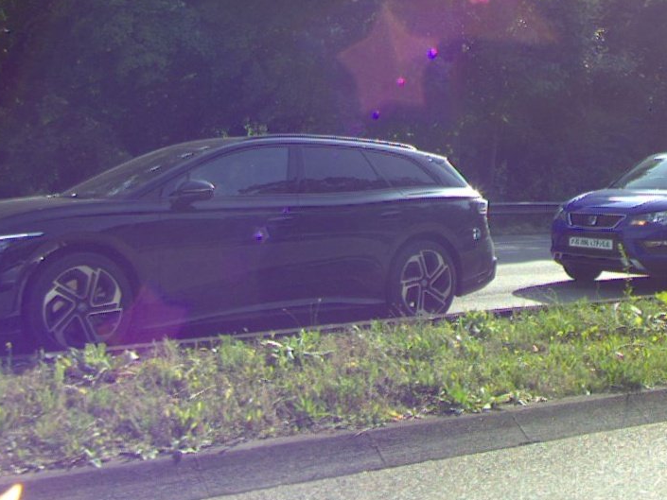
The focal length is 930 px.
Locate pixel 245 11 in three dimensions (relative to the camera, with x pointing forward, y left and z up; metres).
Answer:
(23.04, 2.21, 5.78)

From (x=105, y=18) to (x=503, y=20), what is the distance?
34.3 ft

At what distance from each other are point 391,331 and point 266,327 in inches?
33.6

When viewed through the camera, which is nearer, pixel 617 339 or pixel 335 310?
pixel 617 339

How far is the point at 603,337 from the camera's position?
6936mm

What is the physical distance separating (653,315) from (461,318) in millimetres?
1905

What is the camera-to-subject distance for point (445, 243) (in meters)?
8.12

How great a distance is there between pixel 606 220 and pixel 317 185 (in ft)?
11.4

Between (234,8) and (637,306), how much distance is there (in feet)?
56.5

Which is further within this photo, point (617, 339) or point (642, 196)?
point (642, 196)

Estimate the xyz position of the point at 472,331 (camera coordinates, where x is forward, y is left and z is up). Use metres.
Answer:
(6.90, -1.02, -0.56)

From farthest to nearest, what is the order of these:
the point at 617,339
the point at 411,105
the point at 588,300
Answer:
the point at 411,105
the point at 588,300
the point at 617,339

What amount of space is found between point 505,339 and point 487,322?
298 millimetres

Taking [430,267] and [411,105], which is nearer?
[430,267]

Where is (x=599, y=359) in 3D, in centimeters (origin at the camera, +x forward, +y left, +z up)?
(634, -177, -70)

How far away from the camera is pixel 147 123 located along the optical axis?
24.4 m

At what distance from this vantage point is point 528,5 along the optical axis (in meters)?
24.4

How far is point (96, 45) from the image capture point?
2092cm

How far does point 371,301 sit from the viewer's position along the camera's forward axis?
25.8 feet

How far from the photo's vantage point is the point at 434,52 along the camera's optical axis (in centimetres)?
2295

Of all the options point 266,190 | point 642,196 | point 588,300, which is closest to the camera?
point 266,190

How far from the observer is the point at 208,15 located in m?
22.3

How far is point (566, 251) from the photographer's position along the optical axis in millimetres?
10785
